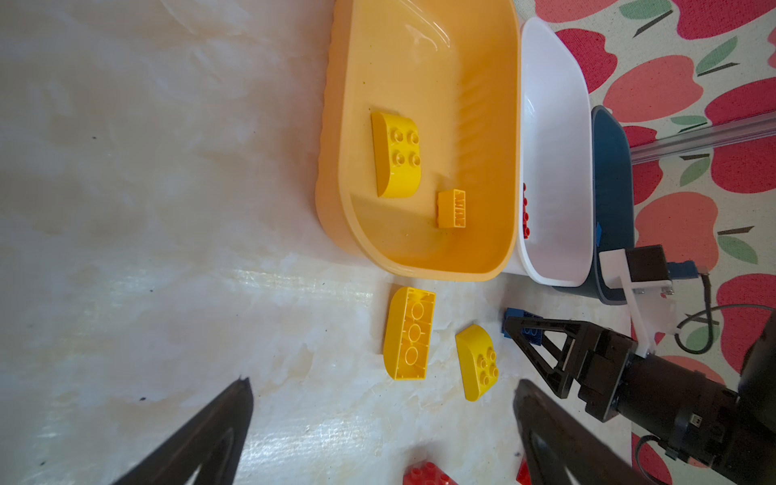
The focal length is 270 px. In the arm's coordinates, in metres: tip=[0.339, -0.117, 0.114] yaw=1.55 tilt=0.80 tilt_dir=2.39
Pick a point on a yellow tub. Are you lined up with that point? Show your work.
Yellow tub: pixel (424, 59)
Spot straight below the gripper: (290, 333)
Error right in the picture ~ 0.117 m
Error up in the picture ~ 0.224 m
Picture right, in the arm's axes = (cos(yaw), sin(yaw)) = (cos(1.55), sin(1.55)) = (0.021, 1.000)
Picture up, in the arm's axes = (-sin(yaw), cos(yaw)) = (-1.000, 0.021)
Move = error right * picture right + error up * picture up = 0.117 * (0.021, 1.000) + 0.224 * (-1.000, 0.021) = (-0.222, 0.122) m
Goal = tip + move = (0.339, -0.117) + (-0.222, 0.122) = (0.117, 0.005) m
Distance to move = sqrt((-0.222)**2 + 0.122**2) = 0.253 m
Lined up (within 0.02 m)? 0.253 >= 0.02, so no
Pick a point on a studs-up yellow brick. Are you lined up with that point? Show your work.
Studs-up yellow brick: pixel (394, 130)
Spot straight below the gripper: (290, 333)
Error right in the picture ~ 0.067 m
Error up in the picture ~ 0.138 m
Picture right, in the arm's axes = (cos(yaw), sin(yaw)) = (cos(1.55), sin(1.55)) = (0.021, 1.000)
Picture up, in the arm's axes = (-sin(yaw), cos(yaw)) = (-1.000, 0.021)
Move = error right * picture right + error up * picture up = 0.067 * (0.021, 1.000) + 0.138 * (-1.000, 0.021) = (-0.137, 0.070) m
Goal = tip + move = (0.339, -0.117) + (-0.137, 0.070) = (0.202, -0.047) m
Distance to move = sqrt((-0.137)**2 + 0.070**2) = 0.154 m
Lined up (within 0.02 m)? 0.154 >= 0.02, so no
